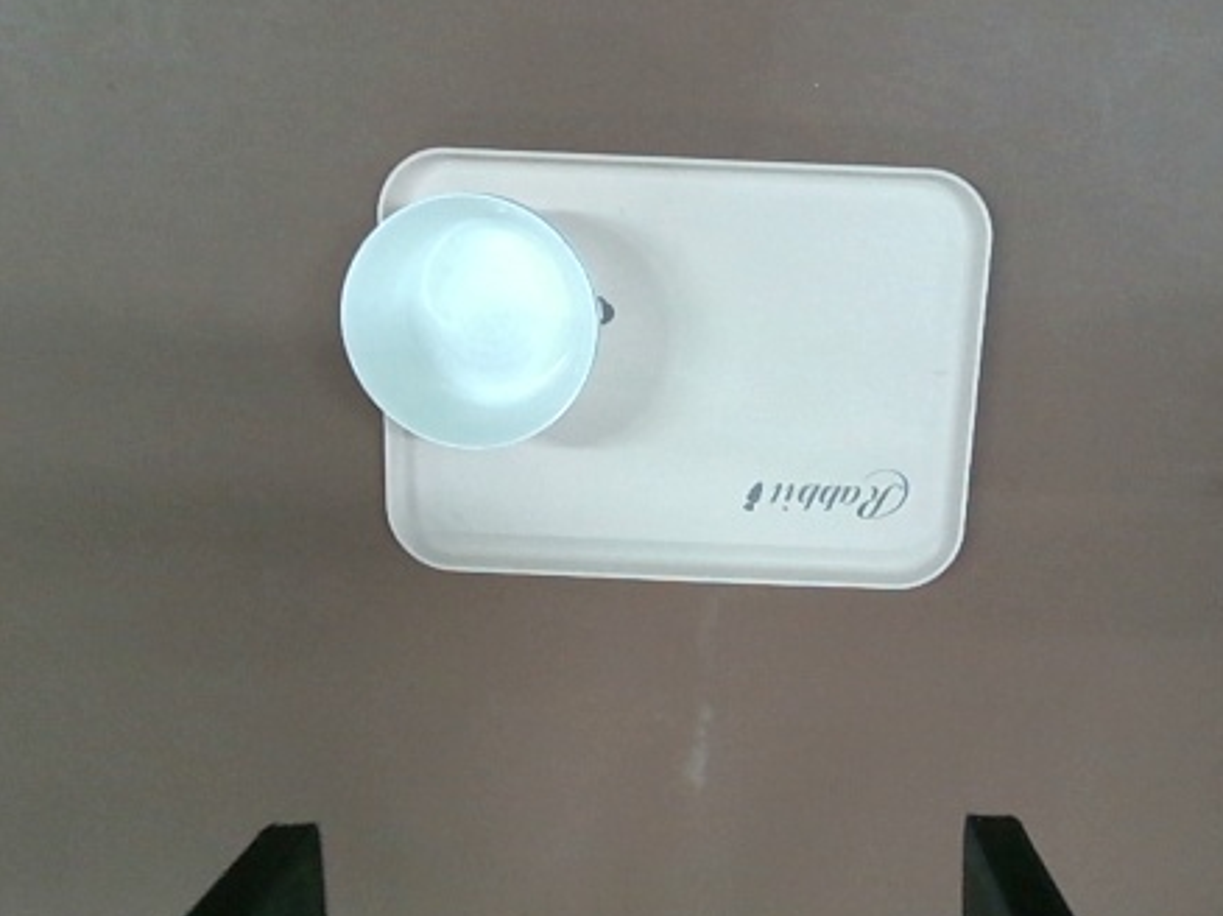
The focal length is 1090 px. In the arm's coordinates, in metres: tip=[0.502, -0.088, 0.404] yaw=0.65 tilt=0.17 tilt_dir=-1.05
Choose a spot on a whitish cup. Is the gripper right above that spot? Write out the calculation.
Whitish cup: pixel (467, 325)
Where the gripper would land: (714, 351)
Gap right in the picture ≈ -0.122 m
Gap up in the picture ≈ 0.019 m
Picture right, in the arm's axes = (cos(yaw), sin(yaw)) = (cos(0.65), sin(0.65)) = (0.796, 0.605)
Picture up, in the arm's axes = (-sin(yaw), cos(yaw)) = (-0.605, 0.796)
Move = gap right * picture right + gap up * picture up = -0.122 * (0.796, 0.605) + 0.019 * (-0.605, 0.796) = (-0.109, -0.059) m
New position = tip + move = (0.502, -0.088) + (-0.109, -0.059) = (0.393, -0.147) m
Length of the move = sqrt((-0.109)^2 + (-0.059)^2) = 0.124 m
Lined up (within 0.02 m)? 0.124 >= 0.02, so no
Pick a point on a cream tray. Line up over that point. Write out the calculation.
Cream tray: pixel (766, 350)
Where the gripper would land: (714, 351)
Gap right in the picture ≈ 0.027 m
Gap up in the picture ≈ 0.001 m
Picture right, in the arm's axes = (cos(yaw), sin(yaw)) = (cos(0.65), sin(0.65)) = (0.796, 0.605)
Picture up, in the arm's axes = (-sin(yaw), cos(yaw)) = (-0.605, 0.796)
Move = gap right * picture right + gap up * picture up = 0.027 * (0.796, 0.605) + 0.001 * (-0.605, 0.796) = (0.021, 0.017) m
New position = tip + move = (0.502, -0.088) + (0.021, 0.017) = (0.523, -0.071) m
Length of the move = sqrt(0.021^2 + 0.017^2) = 0.027 m
Lined up before moving (within 0.02 m)? 0.027 >= 0.02, so no
